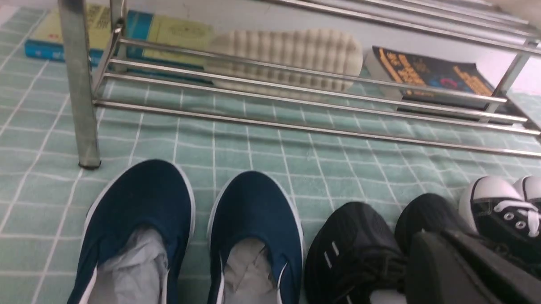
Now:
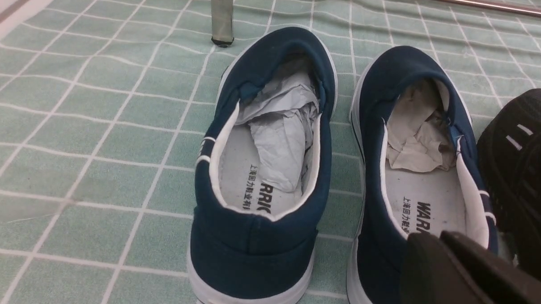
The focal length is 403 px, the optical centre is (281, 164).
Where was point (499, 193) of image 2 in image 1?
[318, 303]
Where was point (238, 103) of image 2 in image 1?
[96, 267]
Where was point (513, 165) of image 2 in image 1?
[325, 280]
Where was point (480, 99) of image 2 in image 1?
[317, 201]
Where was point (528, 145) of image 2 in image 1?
[335, 265]
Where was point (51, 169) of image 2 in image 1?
out of view
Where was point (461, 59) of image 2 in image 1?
[305, 162]
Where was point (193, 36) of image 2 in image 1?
[61, 160]
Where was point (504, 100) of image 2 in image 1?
[335, 202]
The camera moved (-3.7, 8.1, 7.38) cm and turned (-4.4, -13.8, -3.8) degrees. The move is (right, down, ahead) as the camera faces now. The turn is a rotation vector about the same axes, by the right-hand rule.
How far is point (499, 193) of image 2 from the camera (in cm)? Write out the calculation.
In image 1: (318, 303)
Lens distortion: small
Without the rotation = (318, 303) rotated by (4.4, 13.8, 3.8) degrees = (409, 281)
Disparity in x = 409 - 499 = -90 px
Pixels from centre = 409 - 281 = 128 px
Depth = (focal length * move right - pixels from centre * move ahead) / disparity = (403 * (-3.7) - 128 * 7.38) / (-90) = (-1491.1 - 944.64) / (-90) = -2435.74 / (-90) = 27.1 cm
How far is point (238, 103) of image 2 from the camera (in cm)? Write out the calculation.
In image 1: (96, 267)
Lens distortion: small
Without the rotation = (96, 267) rotated by (4.4, 13.8, 3.8) degrees = (201, 220)
Disparity in y = 220 - 103 = 117 px
Pixels from centre = 220 - 164 = 56 px
Depth = (focal length * move down - pixels from centre * move ahead) / disparity = (403 * 8.1 - 56 * 7.38) / 117 = (3264.3 - 413.28) / 117 = 2851.02 / 117 = 24.4 cm
